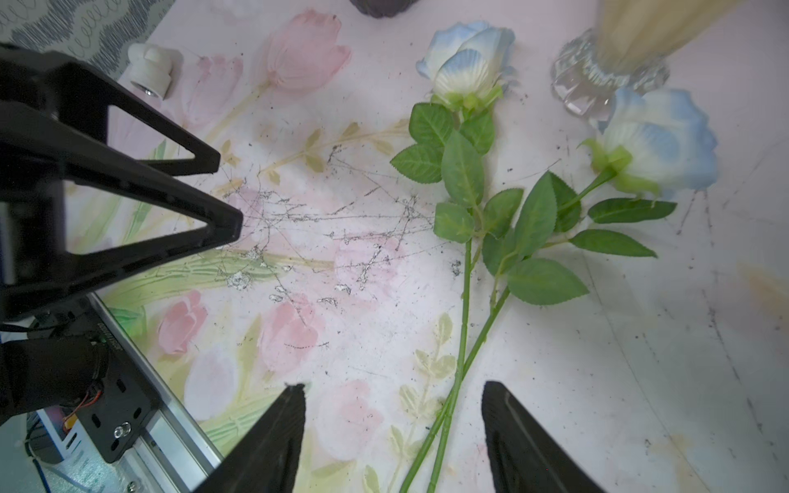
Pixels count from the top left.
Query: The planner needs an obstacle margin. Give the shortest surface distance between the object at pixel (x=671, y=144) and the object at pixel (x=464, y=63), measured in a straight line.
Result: 0.082 meters
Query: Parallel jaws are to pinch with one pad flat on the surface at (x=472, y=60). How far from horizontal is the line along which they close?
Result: 51 deg
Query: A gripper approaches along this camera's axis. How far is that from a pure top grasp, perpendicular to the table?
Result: 15 deg
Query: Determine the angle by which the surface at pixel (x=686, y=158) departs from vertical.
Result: 50 deg
